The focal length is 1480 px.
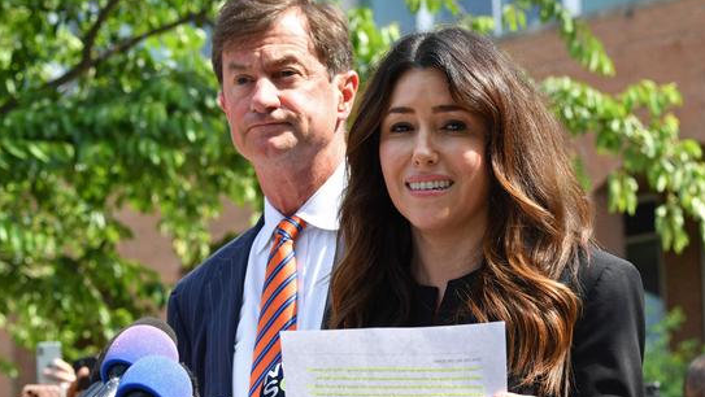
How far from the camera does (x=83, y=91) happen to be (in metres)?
10.0

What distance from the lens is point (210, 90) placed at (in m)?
9.46

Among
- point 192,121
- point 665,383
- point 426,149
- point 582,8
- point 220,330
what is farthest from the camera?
point 582,8

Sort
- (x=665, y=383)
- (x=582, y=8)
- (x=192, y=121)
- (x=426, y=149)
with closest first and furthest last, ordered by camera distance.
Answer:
(x=426, y=149) < (x=192, y=121) < (x=665, y=383) < (x=582, y=8)

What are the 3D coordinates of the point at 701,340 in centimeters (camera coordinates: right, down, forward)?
(454, 185, 1922)

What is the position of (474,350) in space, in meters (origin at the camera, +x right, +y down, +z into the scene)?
(0.23, 0.29, 2.82)

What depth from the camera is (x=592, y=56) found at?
10.2 m

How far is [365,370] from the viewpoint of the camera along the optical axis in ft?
9.54

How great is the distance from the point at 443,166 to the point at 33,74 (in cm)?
811

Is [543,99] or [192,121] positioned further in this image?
[192,121]

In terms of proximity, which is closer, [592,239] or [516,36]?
[592,239]

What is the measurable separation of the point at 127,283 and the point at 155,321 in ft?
28.3

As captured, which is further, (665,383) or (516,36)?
(516,36)

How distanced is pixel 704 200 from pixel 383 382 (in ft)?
23.5

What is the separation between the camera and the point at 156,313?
11.8m

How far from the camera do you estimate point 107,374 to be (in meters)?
2.51

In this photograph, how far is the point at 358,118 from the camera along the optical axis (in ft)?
11.3

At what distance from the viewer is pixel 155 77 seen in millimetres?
9712

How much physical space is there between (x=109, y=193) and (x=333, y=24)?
22.1 ft

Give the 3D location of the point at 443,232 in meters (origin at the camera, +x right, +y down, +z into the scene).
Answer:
(0.20, 0.08, 3.26)

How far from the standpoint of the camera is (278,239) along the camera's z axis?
4269 millimetres

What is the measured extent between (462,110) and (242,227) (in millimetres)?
15202

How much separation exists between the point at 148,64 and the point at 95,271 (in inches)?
68.3
